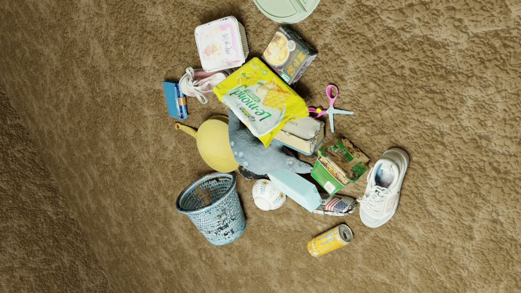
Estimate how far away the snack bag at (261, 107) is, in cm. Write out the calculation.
Edge pixels: (228, 75), (281, 130)
Physical size: about 20.3 cm
Apparent size = sqrt((281 - 228)^2 + (130 - 75)^2) = 76 px
Focal length: about 370 px
Depth = focal length * physical size / apparent size = 370 * 20.3 / 76 = 98.8 cm
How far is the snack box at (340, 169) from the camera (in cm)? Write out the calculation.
Edge pixels: (319, 184), (357, 147)
Physical size: about 13.8 cm
Apparent size = sqrt((357 - 319)^2 + (184 - 147)^2) = 53 px
Depth = focal length * physical size / apparent size = 370 * 13.8 / 53 = 96.3 cm
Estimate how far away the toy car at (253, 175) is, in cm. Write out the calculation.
Edge pixels: (238, 168), (267, 178)
Physical size: about 10.0 cm
Apparent size = sqrt((267 - 238)^2 + (178 - 168)^2) = 31 px
Depth = focal length * physical size / apparent size = 370 * 10.0 / 31 = 119.4 cm
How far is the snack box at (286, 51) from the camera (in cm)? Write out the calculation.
Edge pixels: (271, 39), (305, 70)
Physical size: about 12.1 cm
Apparent size = sqrt((305 - 271)^2 + (70 - 39)^2) = 46 px
Depth = focal length * physical size / apparent size = 370 * 12.1 / 46 = 97.3 cm
